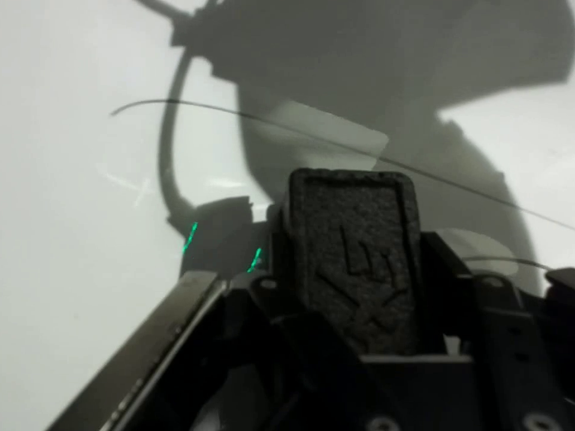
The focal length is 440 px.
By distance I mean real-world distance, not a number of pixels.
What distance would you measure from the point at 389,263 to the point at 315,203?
3.4 centimetres

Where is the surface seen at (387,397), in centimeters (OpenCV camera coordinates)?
(1.7, 3.1, 7.5)

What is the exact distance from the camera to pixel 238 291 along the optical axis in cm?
12.5

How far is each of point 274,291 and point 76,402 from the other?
0.177 feet

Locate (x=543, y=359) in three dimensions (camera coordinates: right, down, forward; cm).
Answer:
(5.1, 2.9, 8.9)

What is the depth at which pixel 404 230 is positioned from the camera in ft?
0.52

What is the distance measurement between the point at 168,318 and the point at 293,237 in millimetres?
60

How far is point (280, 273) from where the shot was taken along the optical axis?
5.29 inches

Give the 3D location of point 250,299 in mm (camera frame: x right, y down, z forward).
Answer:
(-10, 23, 118)

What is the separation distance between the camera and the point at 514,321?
0.332 ft

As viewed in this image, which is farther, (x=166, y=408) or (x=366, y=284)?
(x=366, y=284)

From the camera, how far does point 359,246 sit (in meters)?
0.15

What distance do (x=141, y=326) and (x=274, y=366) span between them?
0.108 ft

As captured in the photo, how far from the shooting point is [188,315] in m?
0.10

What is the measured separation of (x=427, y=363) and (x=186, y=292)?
6.1 cm

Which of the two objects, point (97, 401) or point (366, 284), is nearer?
point (97, 401)

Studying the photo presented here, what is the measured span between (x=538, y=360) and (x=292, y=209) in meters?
0.09

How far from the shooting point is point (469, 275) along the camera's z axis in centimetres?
13.2

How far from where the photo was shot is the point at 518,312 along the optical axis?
0.11 meters

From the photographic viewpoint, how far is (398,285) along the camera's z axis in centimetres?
14.6

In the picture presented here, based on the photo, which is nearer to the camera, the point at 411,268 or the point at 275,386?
the point at 275,386
